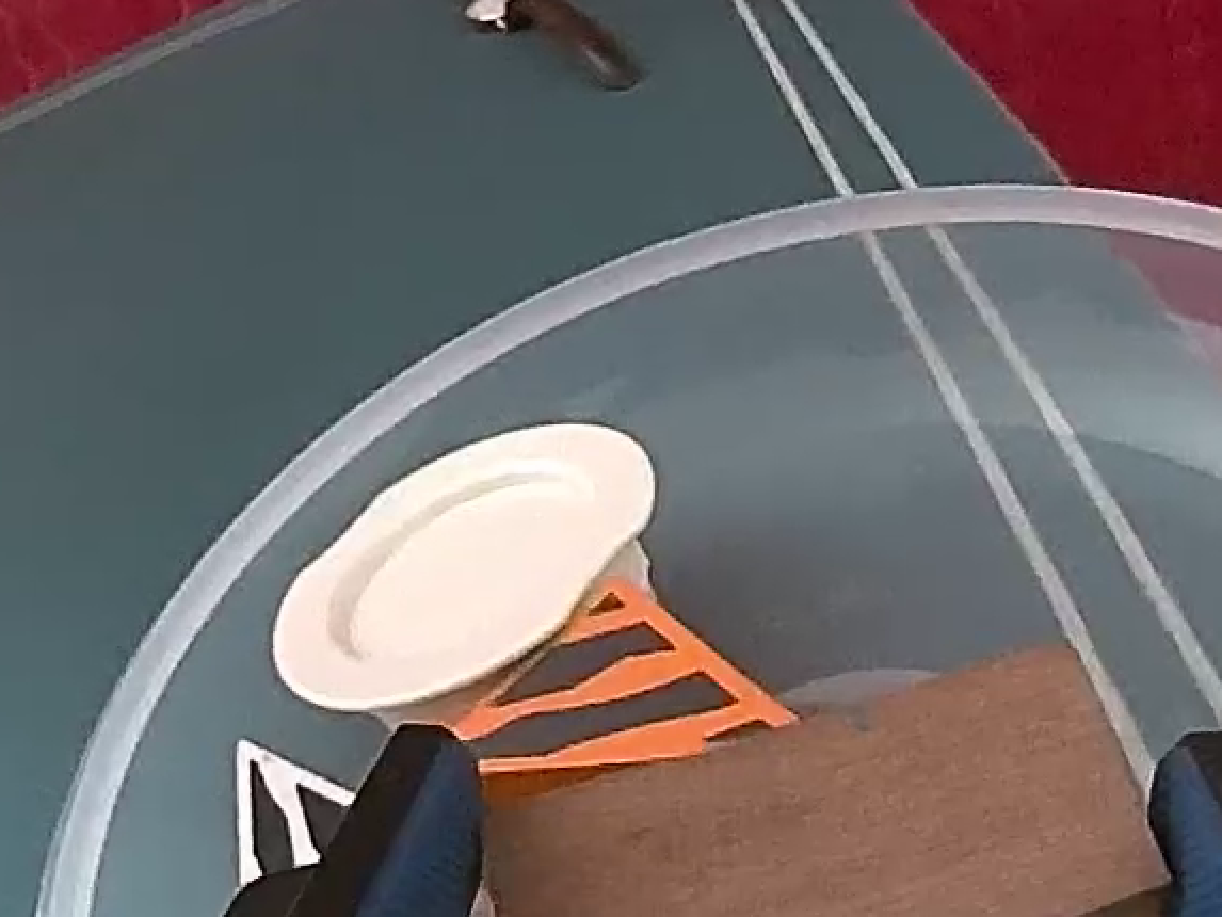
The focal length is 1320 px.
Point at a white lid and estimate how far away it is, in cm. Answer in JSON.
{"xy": [478, 553], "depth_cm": 20.1}
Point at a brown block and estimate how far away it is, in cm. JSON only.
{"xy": [751, 898], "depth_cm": 10.6}
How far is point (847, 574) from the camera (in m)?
0.219
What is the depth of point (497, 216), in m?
0.349
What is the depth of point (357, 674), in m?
0.181
